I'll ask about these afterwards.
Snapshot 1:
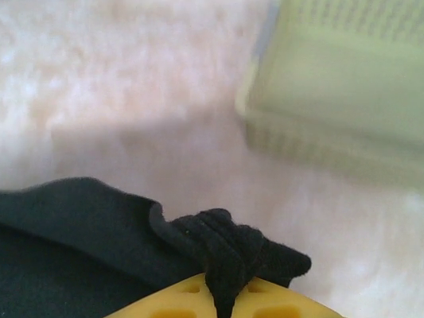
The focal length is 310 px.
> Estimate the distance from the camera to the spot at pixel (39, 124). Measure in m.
~0.389 m
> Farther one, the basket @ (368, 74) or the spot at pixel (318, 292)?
the basket @ (368, 74)
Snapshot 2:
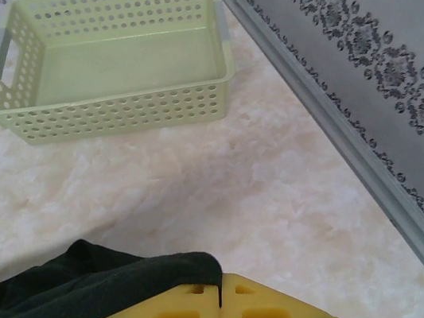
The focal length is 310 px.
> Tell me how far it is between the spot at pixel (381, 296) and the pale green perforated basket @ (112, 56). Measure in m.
~0.480 m
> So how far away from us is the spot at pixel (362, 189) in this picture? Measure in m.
~0.364 m
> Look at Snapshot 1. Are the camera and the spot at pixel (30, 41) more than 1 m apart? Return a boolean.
false
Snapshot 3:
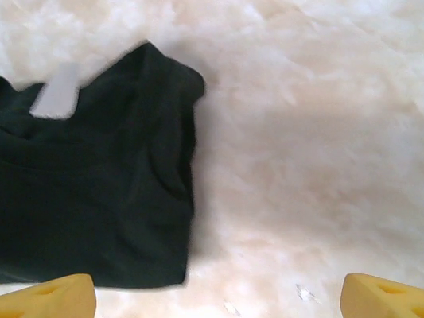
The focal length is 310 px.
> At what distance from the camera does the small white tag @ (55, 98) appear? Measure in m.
~0.234 m
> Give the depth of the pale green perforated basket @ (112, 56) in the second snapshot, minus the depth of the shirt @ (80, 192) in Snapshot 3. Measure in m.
0.273 m
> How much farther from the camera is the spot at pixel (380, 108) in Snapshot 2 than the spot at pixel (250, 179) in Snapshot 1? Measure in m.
0.053 m
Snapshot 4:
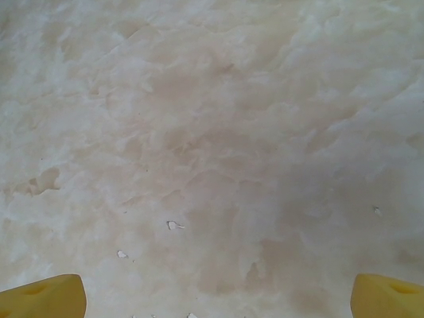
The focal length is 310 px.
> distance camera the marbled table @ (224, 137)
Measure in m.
~0.271 m
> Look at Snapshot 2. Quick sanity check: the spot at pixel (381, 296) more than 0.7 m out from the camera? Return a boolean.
false
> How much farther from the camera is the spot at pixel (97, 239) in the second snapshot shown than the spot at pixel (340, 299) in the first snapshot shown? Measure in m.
0.069 m
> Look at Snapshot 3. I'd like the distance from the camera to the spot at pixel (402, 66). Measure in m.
~0.239 m
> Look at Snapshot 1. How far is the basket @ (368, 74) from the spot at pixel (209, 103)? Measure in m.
~0.199 m
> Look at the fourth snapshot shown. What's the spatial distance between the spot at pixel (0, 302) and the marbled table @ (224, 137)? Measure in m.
~0.214 m
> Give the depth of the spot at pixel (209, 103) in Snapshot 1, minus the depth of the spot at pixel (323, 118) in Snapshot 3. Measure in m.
0.144 m
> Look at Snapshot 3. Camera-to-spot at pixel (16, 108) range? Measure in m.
~0.244 m
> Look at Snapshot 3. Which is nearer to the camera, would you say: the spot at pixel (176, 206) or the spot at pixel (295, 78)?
the spot at pixel (176, 206)
